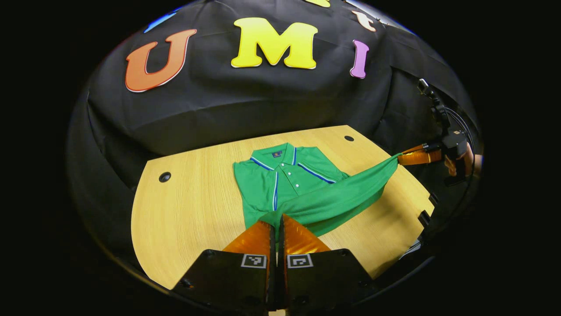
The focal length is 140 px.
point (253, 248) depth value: 3.2 inches
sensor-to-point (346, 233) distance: 10.1 inches
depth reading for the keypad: can't see any keypad
